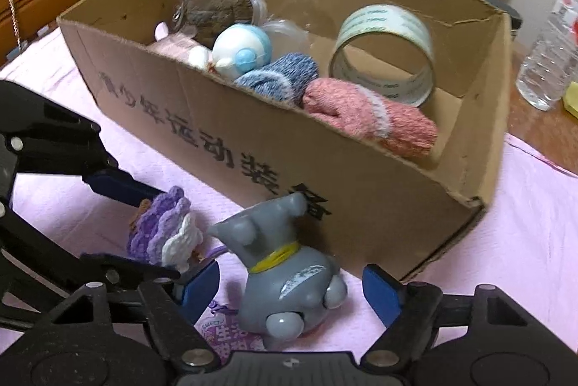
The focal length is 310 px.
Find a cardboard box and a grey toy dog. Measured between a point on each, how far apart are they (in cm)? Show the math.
Cardboard box: pixel (391, 211), depth ≈ 11.2 cm
Grey toy dog: pixel (293, 284), depth ≈ 12.4 cm
Gap across the image ≈ 4.7 cm
Depth gap = 12.4 − 11.2 = 1.2 cm
Distance = √(gap across the image² + depth gap²) = √(4.7² + 1.2²) = 4.9 cm
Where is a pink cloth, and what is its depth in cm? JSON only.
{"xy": [531, 246], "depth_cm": 18.9}
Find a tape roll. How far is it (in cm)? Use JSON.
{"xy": [377, 18], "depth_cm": 18.9}
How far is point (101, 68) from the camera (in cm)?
17.2
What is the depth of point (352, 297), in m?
0.172
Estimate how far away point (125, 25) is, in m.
0.221
